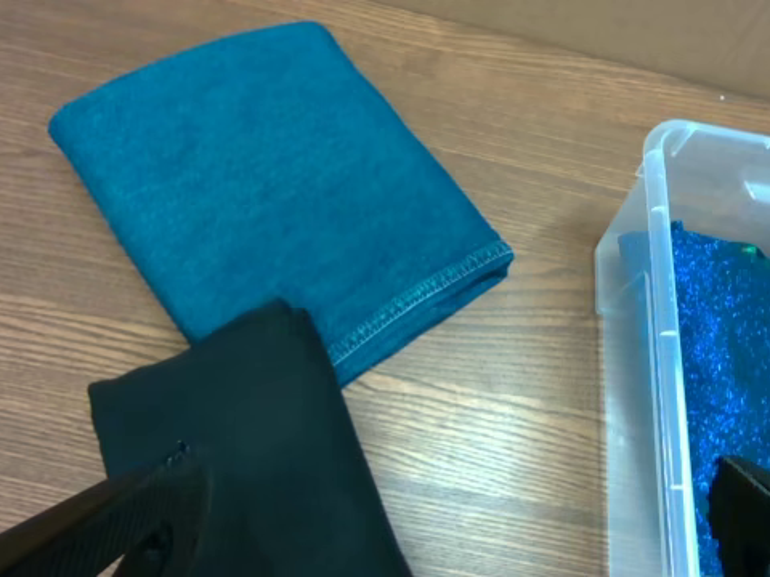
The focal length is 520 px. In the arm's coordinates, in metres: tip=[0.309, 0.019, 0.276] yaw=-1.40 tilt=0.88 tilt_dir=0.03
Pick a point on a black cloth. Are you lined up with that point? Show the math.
Black cloth: pixel (239, 399)
Going straight down, the gripper lands at: (386, 503)
Gap right in the picture ≈ -0.088 m
Gap up in the picture ≈ 0.052 m
Picture right, in the arm's axes = (cos(yaw), sin(yaw)) = (cos(-1.40), sin(-1.40)) = (0.170, -0.985)
Picture up, in the arm's axes = (-sin(yaw), cos(yaw)) = (0.985, 0.170)
Move = gap right · picture right + gap up · picture up = -0.088 · (0.170, -0.985) + 0.052 · (0.985, 0.170) = (0.036, 0.096) m
Target = tip + move = (0.309, 0.019) + (0.036, 0.096) = (0.345, 0.115) m
Distance to move = √(0.036² + 0.096²) = 0.103 m
Lined up (within 0.02 m)? 0.103 ≥ 0.02, so no
